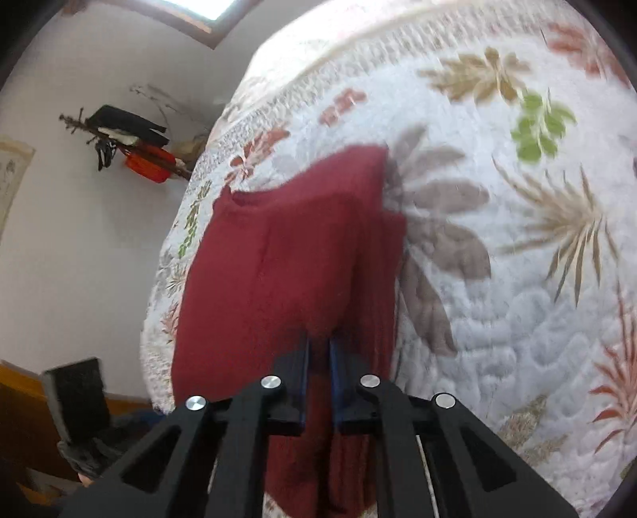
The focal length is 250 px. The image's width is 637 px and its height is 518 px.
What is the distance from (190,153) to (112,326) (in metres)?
1.74

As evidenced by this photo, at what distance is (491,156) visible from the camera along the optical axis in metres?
0.12

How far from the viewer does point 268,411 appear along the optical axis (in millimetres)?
69

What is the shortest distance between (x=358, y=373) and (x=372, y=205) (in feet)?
0.35

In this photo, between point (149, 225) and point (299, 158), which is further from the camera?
point (149, 225)

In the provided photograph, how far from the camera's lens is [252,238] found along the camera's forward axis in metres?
0.20

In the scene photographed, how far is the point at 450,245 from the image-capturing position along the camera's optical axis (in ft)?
0.44

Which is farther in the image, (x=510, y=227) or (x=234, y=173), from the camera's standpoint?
(x=234, y=173)

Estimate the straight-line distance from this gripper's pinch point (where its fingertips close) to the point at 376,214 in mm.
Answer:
84

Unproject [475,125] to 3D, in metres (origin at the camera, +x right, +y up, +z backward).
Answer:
(0.126, 0.116, -0.139)

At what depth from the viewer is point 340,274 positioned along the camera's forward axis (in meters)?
0.13

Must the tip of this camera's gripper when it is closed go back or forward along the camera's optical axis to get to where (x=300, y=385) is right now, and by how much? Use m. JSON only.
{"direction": "back", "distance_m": 0.049}

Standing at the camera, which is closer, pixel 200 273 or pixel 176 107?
pixel 200 273

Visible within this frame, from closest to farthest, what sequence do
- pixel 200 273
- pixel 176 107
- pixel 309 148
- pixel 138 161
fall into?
pixel 200 273 < pixel 309 148 < pixel 138 161 < pixel 176 107

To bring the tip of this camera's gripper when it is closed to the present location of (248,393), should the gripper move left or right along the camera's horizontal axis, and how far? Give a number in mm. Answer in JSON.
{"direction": "left", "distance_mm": 25}

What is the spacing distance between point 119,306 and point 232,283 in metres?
2.12

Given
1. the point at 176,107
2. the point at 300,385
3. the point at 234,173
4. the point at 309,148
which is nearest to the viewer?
the point at 300,385

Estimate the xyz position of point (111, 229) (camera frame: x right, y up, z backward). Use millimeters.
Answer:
(-1747, 350, -1480)

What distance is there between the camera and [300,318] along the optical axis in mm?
126

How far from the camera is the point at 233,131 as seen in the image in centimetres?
62.2

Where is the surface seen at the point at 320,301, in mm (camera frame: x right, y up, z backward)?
(1, -15, -121)

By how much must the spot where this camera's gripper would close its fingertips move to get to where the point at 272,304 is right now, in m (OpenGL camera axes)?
(-0.030, 0.015, -0.020)

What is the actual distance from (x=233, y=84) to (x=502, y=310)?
8.209ft

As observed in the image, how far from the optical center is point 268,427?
0.07 metres

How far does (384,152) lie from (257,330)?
0.544 ft

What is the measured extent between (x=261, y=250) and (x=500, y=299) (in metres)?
0.16

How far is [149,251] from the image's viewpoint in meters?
1.81
